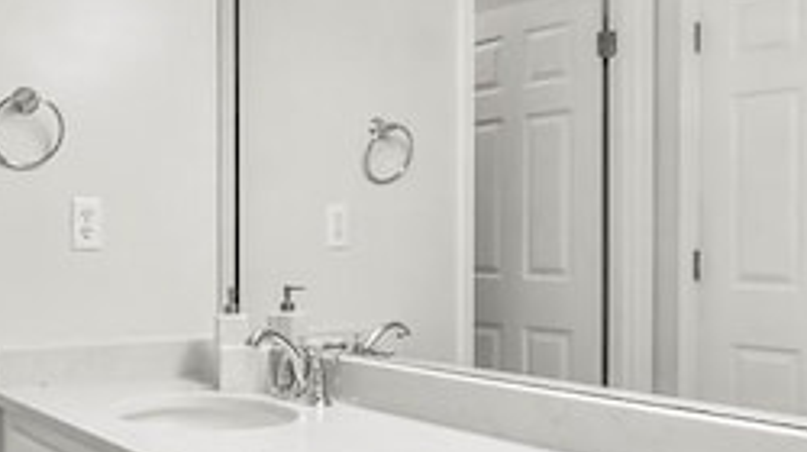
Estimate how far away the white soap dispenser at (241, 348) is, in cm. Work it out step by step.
Endpoints: (229, 288), (236, 393)
Physical size ≈ 22.1 cm
Apparent size = √((236 − 229)² + (393 − 288)²) = 105 px
Focal length ≈ 1030 px
Depth = focal length × physical size ÷ apparent size = 1030 × 22.1 ÷ 105 = 216.8 cm
